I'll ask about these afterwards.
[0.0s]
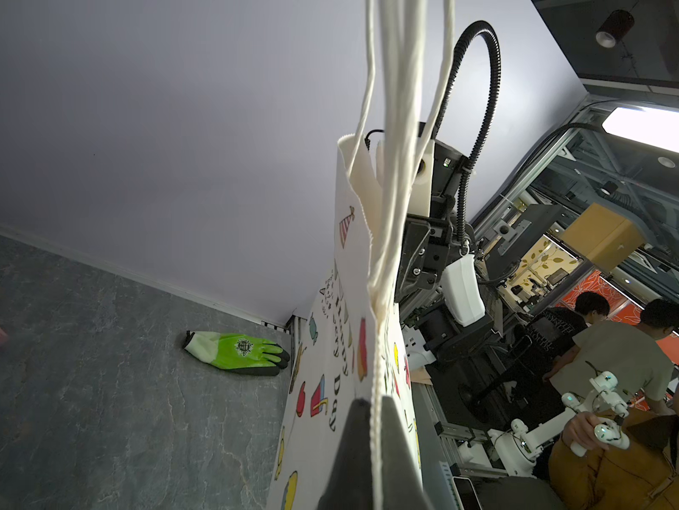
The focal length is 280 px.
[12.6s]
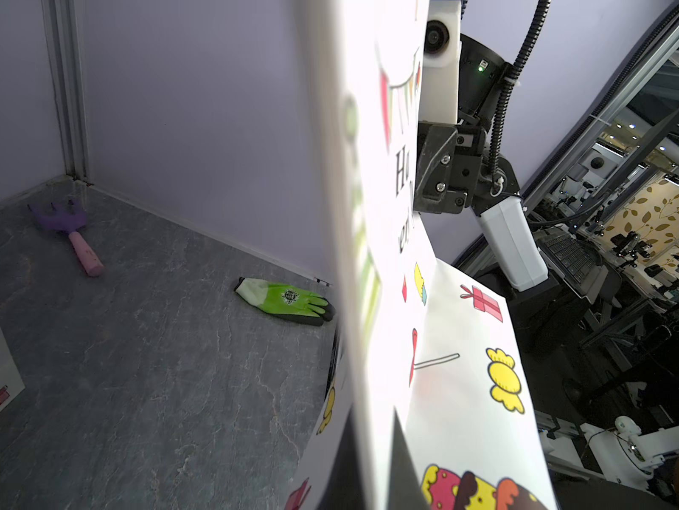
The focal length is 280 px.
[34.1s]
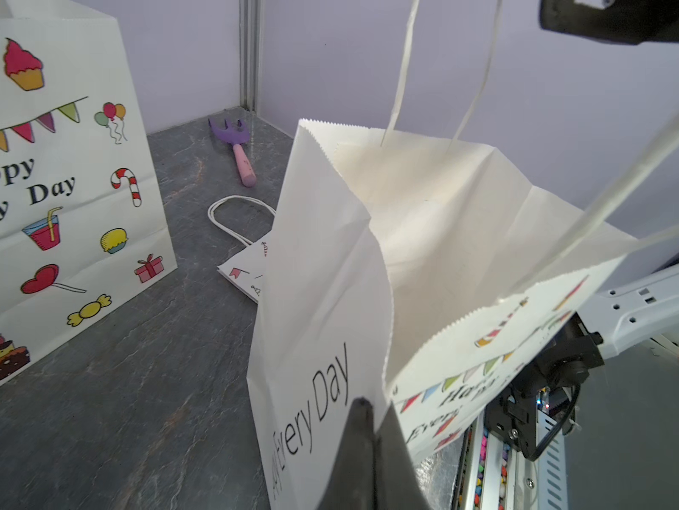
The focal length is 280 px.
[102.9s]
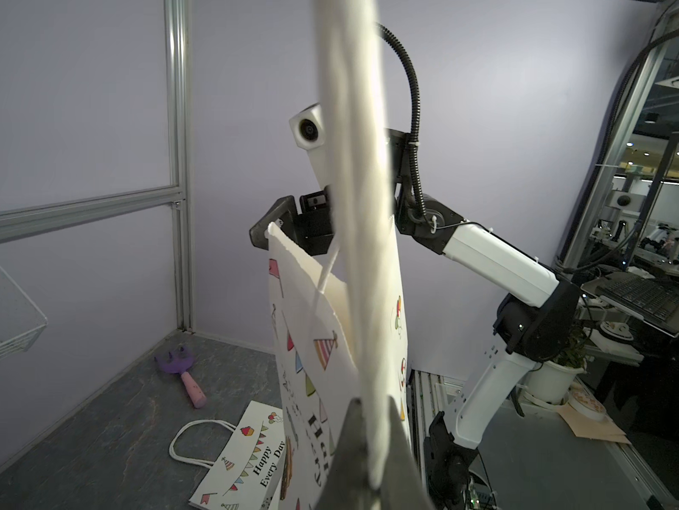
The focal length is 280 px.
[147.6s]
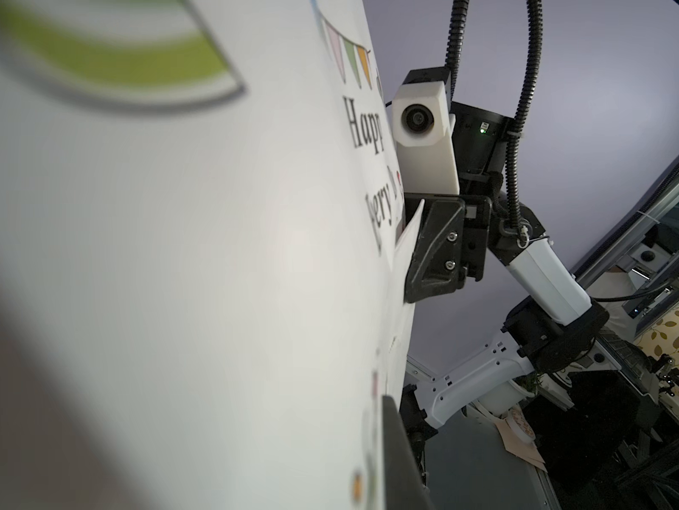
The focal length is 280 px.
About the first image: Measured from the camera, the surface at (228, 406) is 591 millimeters away.
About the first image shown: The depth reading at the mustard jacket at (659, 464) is 696 millimeters.
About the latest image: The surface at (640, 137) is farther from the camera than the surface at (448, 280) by 354 millimeters.
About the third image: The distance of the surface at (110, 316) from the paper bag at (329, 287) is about 350 millimeters.
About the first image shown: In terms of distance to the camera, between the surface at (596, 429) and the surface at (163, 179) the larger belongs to the surface at (596, 429).
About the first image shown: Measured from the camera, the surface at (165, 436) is 501 millimeters away.
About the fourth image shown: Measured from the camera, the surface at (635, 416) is 1401 millimeters away.
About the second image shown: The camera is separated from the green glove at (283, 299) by 704 millimeters.
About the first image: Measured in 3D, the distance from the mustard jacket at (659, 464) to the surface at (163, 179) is 1392 millimeters.
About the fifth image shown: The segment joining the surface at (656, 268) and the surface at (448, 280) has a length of 704 millimeters.
